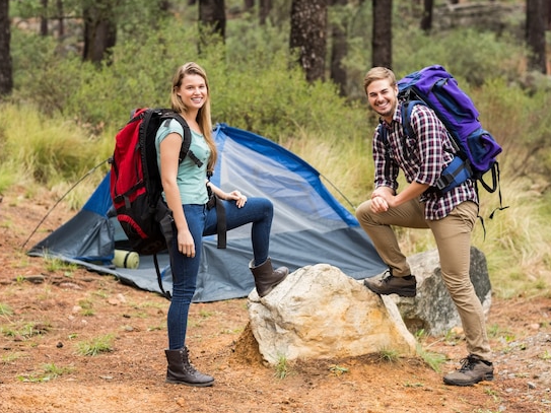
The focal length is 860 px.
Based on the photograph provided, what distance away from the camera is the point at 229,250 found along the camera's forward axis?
7.50 meters

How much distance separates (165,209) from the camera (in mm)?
4223

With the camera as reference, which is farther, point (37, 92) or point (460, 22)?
point (460, 22)

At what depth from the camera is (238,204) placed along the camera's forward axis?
4617mm

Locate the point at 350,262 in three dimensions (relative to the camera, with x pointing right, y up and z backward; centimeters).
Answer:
(70, -52, -794)

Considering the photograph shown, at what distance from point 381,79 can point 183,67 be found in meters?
1.02

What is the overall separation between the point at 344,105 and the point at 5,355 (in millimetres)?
9625

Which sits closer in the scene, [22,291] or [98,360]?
[98,360]

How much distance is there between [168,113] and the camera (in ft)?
13.8

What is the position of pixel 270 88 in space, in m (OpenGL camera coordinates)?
(-0.06, 1.46, -10.59)

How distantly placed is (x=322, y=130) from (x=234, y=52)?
7896 mm

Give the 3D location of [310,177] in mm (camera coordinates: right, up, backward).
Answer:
(322, 275, -7993)

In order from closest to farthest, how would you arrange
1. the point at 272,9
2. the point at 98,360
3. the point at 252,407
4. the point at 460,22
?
the point at 252,407
the point at 98,360
the point at 272,9
the point at 460,22

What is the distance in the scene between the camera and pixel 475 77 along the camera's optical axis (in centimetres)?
2059

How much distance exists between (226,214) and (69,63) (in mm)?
9201

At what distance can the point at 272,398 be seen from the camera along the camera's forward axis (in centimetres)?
443

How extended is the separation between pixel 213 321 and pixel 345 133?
4898mm

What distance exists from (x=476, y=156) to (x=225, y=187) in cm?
335

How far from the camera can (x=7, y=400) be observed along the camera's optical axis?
159 inches

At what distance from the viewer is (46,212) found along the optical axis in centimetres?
907

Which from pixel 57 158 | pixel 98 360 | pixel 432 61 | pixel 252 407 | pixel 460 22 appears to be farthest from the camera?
pixel 460 22

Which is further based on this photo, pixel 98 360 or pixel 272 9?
pixel 272 9

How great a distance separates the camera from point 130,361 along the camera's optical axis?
5136 millimetres
